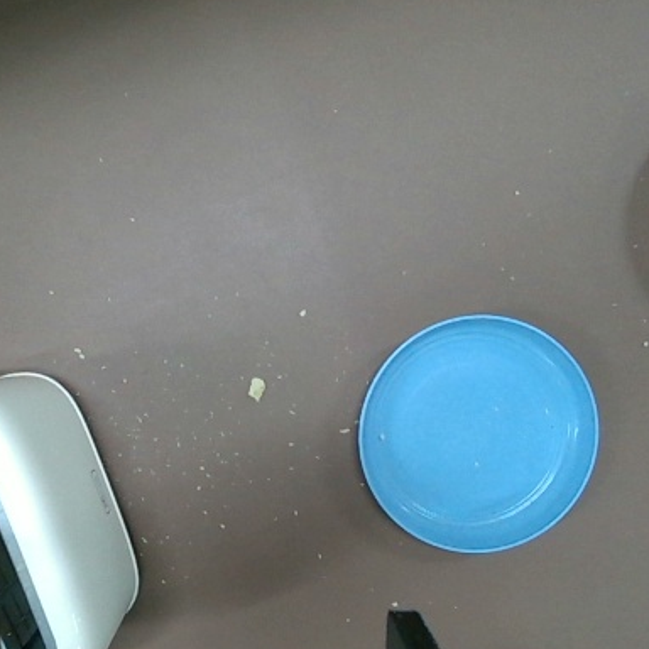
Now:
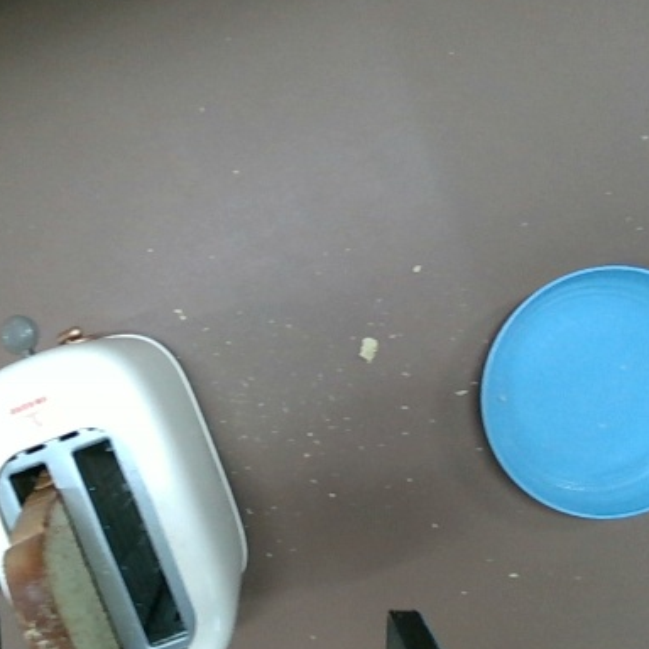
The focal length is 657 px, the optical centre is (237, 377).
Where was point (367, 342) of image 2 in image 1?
[256, 382]
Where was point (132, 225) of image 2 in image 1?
[35, 268]
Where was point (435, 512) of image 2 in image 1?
[320, 544]
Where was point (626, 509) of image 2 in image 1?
[497, 543]
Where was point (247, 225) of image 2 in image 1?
[143, 270]
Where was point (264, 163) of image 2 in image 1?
[159, 211]
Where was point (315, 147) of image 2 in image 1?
[207, 198]
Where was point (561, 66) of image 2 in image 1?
[439, 126]
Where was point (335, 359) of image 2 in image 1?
[225, 397]
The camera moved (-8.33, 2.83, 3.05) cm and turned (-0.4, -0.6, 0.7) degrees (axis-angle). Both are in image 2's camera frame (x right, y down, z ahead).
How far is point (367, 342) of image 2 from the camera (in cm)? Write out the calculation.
Same point in image 1: (256, 382)
Lens distortion: small
Corrected for the turn = (256, 382) rotated by (0.4, 0.6, -0.7) degrees = (263, 377)
Parallax in x = 263 − 367 = -104 px
Pixels from centre = 263 − 237 = 26 px
Depth = (focal length × move right − pixels from centre × move ahead) ÷ parallax = (657 × (-8.33) − 26 × 3.05) ÷ (-104) = (-5472.81 − 79.3) ÷ (-104) = -5552.11 ÷ (-104) = 53.4 cm
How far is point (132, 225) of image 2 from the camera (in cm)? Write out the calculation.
Same point in image 1: (35, 268)
Lens distortion: small
Corrected for the turn = (35, 268) rotated by (0.4, 0.6, -0.7) degrees = (41, 266)
Parallax in x = 41 − 132 = -91 px
Pixels from centre = 41 − 237 = -196 px
Depth = (focal length × move right − pixels from centre × move ahead) ÷ parallax = (657 × (-8.33) − (-196) × 3.05) ÷ (-91) = (-5472.81 − (-597.8)) ÷ (-91) = -4875.01 ÷ (-91) = 53.6 cm
